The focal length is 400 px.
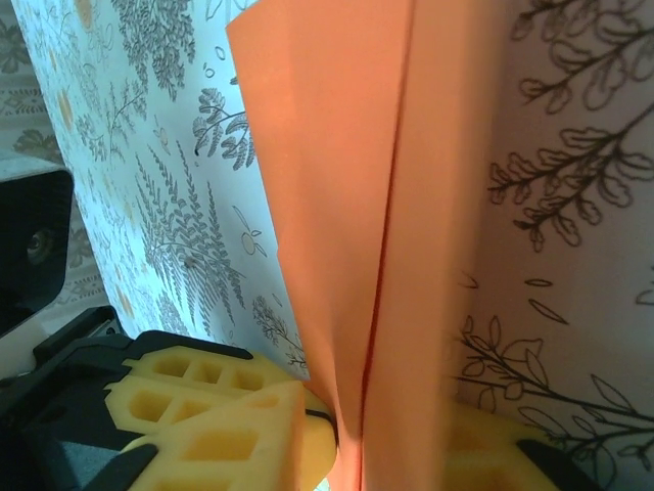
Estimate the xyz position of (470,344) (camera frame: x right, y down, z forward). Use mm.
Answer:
(25, 18, 72)

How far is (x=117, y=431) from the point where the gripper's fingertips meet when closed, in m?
0.055

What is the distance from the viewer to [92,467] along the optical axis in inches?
3.69

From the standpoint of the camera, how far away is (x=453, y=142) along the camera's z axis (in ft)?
0.204

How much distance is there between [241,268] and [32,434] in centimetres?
7.4

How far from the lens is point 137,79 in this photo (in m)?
0.177

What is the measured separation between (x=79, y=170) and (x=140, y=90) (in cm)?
30.1

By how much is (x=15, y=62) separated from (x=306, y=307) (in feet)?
2.124

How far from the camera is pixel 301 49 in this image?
0.270 ft

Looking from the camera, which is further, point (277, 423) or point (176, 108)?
point (176, 108)

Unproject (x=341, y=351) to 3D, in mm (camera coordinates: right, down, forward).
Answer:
(3, 27, 101)

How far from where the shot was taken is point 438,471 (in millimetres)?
57

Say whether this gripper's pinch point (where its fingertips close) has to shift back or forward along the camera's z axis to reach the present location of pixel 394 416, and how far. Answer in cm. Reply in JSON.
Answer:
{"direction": "back", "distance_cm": 2.1}

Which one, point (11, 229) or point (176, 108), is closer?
point (11, 229)

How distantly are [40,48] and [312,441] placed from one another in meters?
0.459

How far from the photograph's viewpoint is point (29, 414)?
0.104m

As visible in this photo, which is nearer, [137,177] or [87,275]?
[137,177]

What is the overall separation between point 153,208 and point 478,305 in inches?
7.77

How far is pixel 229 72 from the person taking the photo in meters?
0.111

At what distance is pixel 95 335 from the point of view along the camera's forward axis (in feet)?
0.506

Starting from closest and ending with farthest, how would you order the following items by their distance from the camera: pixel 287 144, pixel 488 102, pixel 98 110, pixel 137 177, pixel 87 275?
pixel 488 102
pixel 287 144
pixel 137 177
pixel 98 110
pixel 87 275

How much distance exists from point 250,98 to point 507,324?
0.082 m

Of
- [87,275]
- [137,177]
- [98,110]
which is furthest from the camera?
[87,275]

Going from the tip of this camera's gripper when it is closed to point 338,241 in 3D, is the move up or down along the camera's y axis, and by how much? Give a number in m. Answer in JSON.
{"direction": "up", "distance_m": 0.036}

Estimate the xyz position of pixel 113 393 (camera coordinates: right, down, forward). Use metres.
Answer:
(-0.060, 0.041, 0.110)

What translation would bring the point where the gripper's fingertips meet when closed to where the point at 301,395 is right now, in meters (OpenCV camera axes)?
(-0.007, -0.005, -0.012)

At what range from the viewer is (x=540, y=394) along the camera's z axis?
0.063 meters
